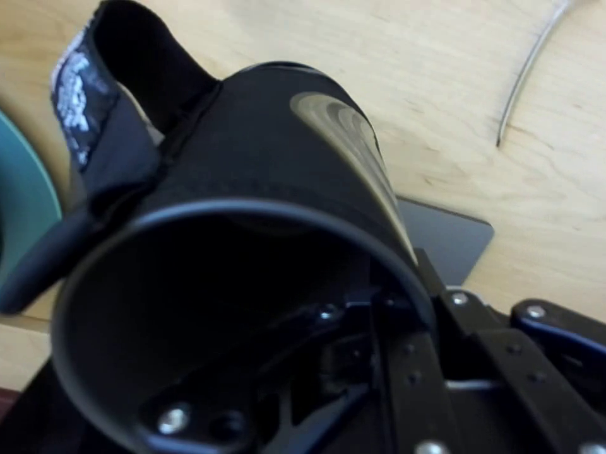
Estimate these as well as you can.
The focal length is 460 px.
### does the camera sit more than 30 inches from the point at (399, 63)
no

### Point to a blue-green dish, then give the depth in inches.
(26, 202), 15.2 inches

